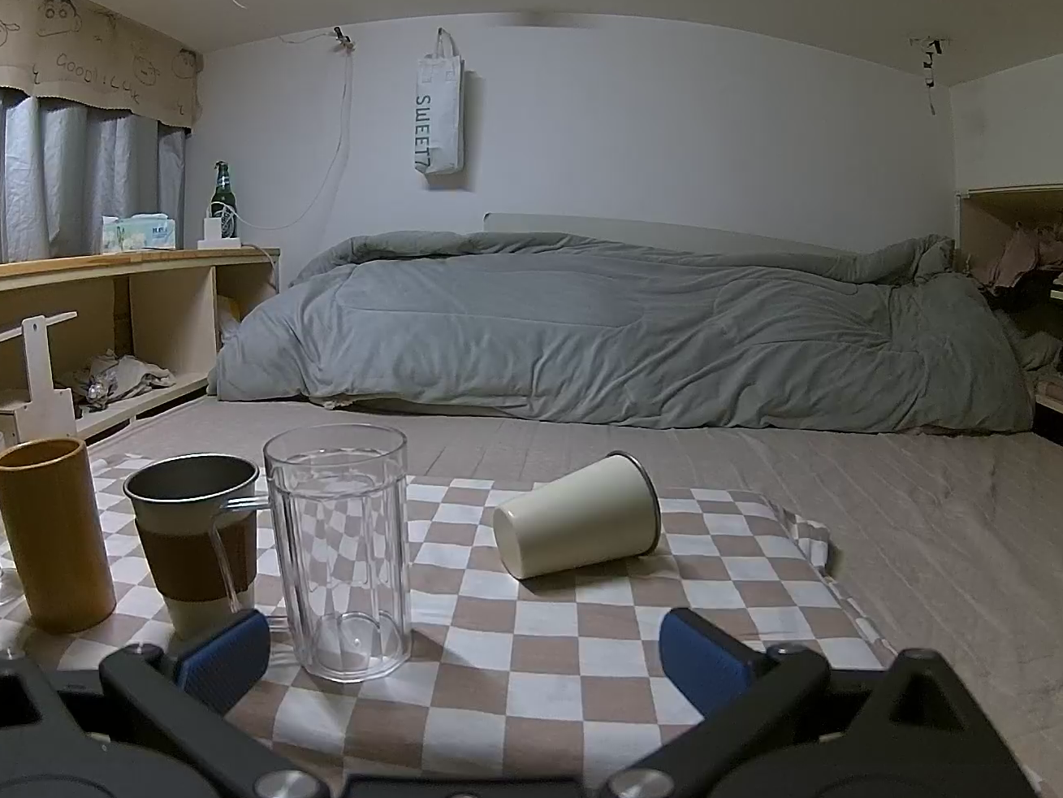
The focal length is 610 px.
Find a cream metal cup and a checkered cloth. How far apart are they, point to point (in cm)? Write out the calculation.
Cream metal cup: pixel (575, 518), depth ~ 41.6 cm
Checkered cloth: pixel (537, 679), depth ~ 32.3 cm
Offset across the image ~ 9.0 cm
Depth offset = 41.6 - 32.3 = 9.3 cm
Total distance = sqrt(offset across the image**2 + depth offset**2) = sqrt(9.0**2 + 9.3**2) = 12.9 cm
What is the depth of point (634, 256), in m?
1.339
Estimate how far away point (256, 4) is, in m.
1.126
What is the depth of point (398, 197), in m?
1.466
